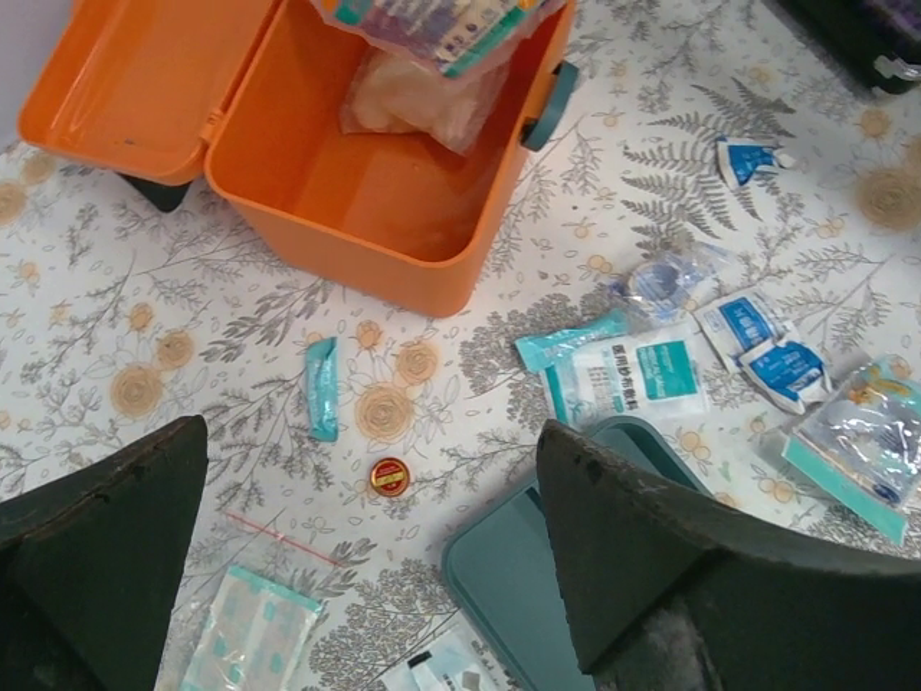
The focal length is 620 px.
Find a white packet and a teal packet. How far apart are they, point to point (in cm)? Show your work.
White packet: at (629, 373), depth ≈ 40.4 cm
Teal packet: at (324, 351), depth ≈ 43.1 cm
Gap in the image plane ≈ 20.2 cm
Depth gap = 43.1 - 40.4 = 2.7 cm
Total distance = √(gap in the image plane² + depth gap²) = √(20.2² + 2.7²) = 20.4 cm
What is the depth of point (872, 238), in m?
0.41
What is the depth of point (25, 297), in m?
0.48
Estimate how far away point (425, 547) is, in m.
0.40
